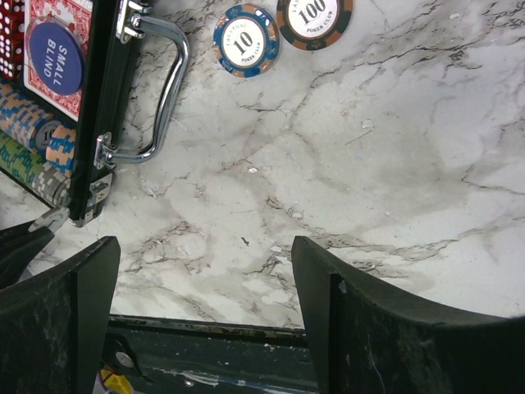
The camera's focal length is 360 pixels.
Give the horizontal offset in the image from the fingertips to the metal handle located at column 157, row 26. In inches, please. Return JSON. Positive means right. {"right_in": -1.2}
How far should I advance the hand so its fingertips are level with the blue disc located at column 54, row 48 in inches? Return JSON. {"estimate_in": 5.9}
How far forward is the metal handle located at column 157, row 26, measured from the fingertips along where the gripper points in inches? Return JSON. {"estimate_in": 5.2}
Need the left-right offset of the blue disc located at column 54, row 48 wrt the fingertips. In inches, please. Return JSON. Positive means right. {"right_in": -4.2}
